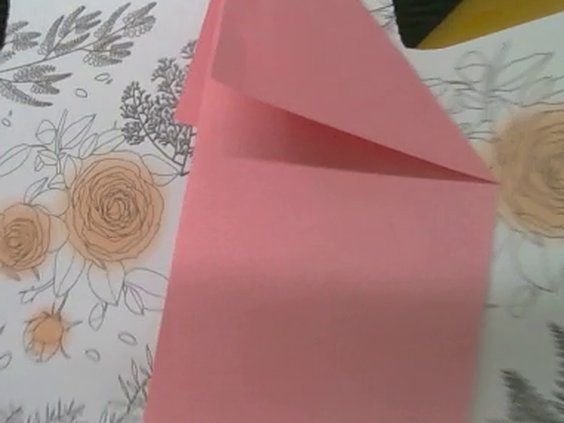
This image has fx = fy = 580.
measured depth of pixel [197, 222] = 7.9 inches
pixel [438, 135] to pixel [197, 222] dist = 3.3 inches
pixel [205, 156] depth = 8.0 inches
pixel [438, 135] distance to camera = 7.2 inches
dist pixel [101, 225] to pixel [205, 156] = 1.9 inches
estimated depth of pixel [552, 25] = 7.3 inches
